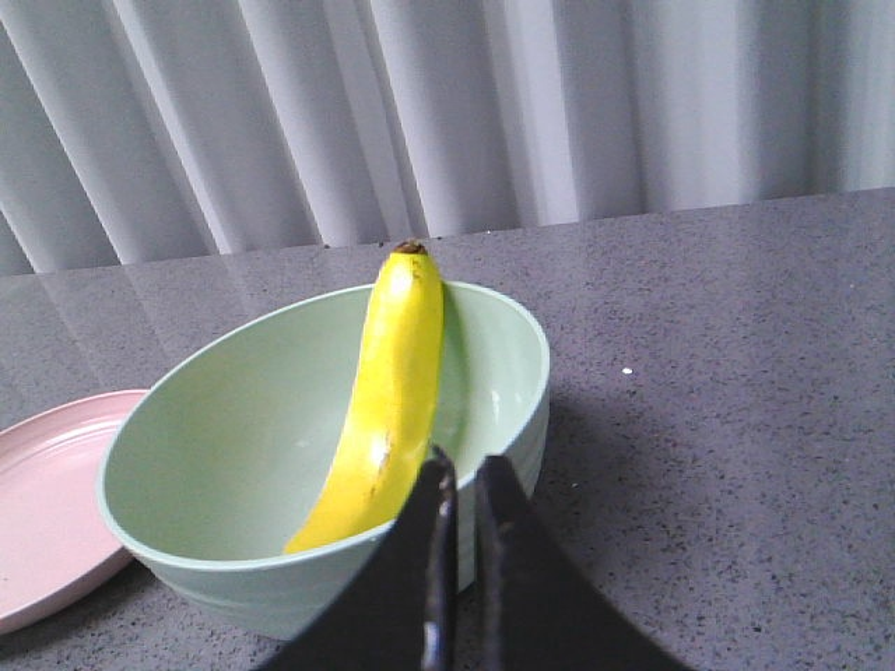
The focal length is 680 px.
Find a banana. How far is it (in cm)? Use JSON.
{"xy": [383, 443], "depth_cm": 33.0}
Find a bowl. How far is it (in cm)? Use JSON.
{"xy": [213, 471], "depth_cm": 34.8}
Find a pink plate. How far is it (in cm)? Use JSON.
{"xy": [60, 552], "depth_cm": 39.0}
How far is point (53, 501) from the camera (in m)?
0.435
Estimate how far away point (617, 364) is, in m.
0.437
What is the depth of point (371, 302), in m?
0.359
